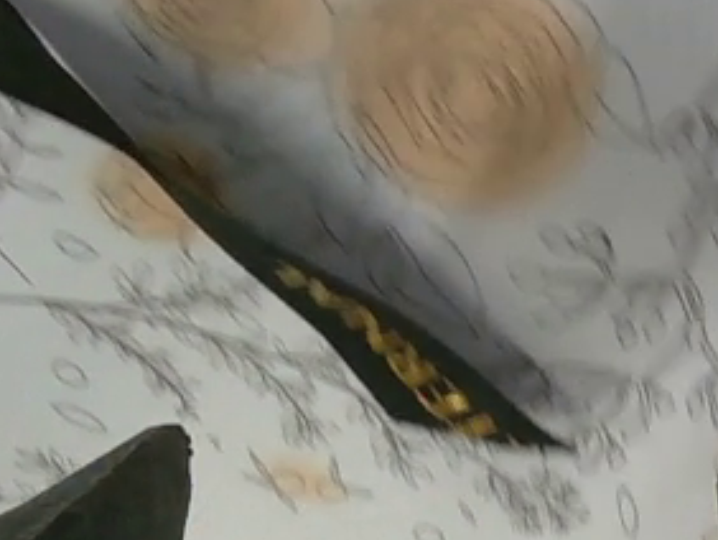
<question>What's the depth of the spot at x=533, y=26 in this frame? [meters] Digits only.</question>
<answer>0.145</answer>
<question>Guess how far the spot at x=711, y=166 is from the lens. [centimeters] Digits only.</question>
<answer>15.1</answer>
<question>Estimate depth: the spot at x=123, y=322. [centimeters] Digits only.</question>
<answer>19.0</answer>
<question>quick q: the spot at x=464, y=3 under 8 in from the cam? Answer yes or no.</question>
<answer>Yes.</answer>
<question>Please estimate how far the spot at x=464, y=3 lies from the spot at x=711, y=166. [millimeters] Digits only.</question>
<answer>45</answer>
